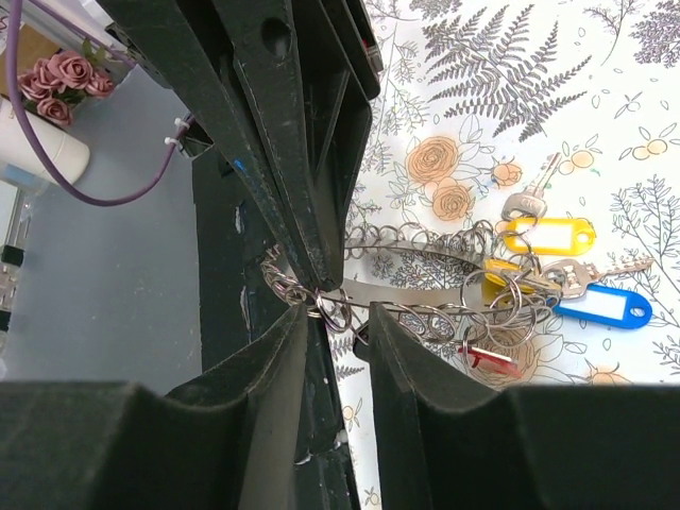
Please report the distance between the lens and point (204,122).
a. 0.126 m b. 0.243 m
a
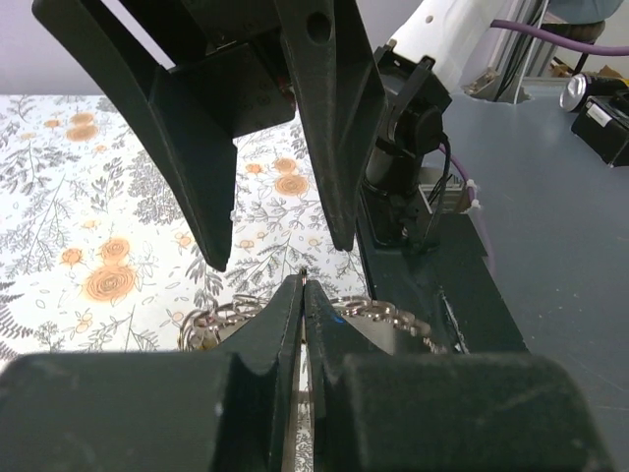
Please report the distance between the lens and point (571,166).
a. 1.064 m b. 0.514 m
b
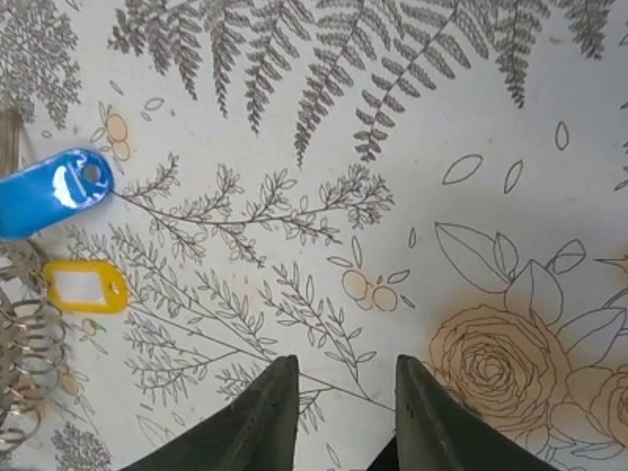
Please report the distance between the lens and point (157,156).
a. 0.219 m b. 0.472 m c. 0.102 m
a
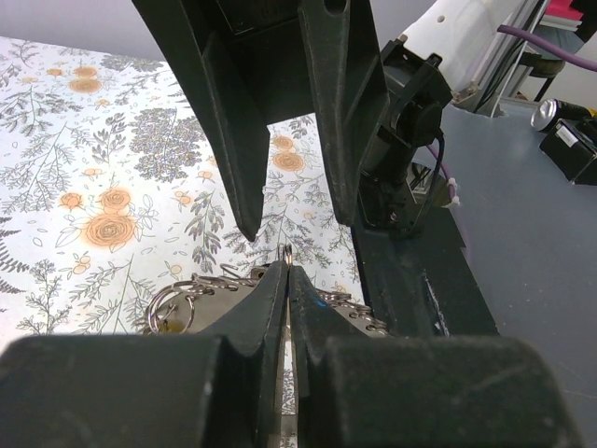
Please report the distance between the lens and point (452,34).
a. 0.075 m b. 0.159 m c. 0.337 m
c
